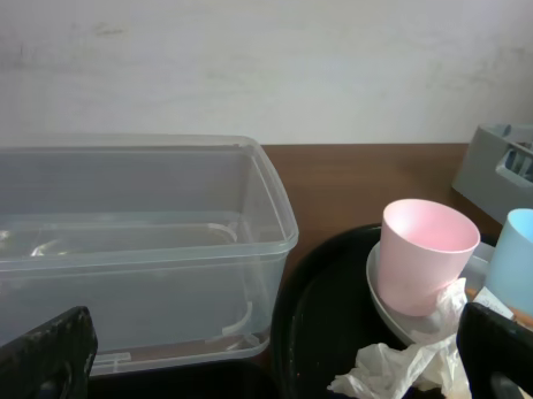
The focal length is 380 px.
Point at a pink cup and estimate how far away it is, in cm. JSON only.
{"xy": [431, 236], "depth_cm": 34.0}
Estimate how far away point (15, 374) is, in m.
0.067
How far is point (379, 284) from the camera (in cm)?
34.3
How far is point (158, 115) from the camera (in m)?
0.583
